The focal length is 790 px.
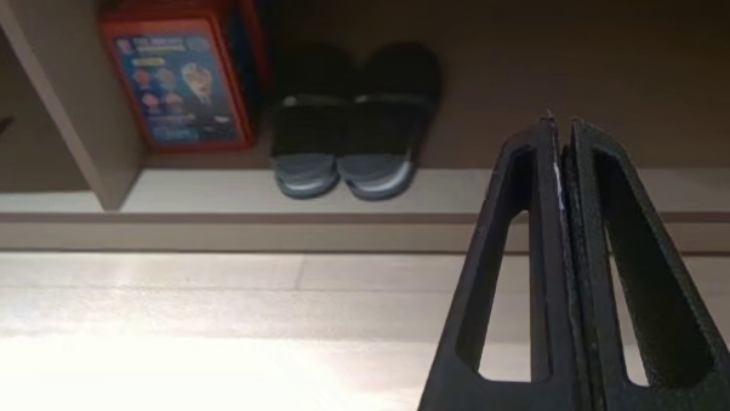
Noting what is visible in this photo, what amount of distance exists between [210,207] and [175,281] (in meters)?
0.105

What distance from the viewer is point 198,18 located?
916mm

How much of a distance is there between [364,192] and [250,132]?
0.183m

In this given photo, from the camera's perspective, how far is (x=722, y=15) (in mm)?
1092

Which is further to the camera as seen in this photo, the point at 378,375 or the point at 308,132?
the point at 308,132

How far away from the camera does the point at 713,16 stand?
1092mm

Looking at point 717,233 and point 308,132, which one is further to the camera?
point 308,132

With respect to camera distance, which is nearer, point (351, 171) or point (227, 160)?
point (351, 171)

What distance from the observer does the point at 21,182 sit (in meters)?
1.064

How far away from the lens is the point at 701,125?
94.6 cm

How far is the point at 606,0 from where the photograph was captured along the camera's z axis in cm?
116.0

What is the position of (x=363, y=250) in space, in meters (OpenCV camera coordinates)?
(0.001, 0.053, 0.984)

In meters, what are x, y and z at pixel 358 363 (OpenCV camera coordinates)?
(-0.004, 0.172, 0.884)

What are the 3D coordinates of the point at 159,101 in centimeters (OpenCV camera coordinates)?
(-24.2, -12.7, 99.6)

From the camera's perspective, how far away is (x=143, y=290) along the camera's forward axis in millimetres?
1005

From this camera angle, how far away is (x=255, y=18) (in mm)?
1036

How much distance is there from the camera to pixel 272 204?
0.965 m

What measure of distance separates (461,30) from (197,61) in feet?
1.330

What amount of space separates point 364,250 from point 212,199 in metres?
0.191

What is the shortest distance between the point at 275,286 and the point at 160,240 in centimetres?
16.1

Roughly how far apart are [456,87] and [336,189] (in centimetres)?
24.0
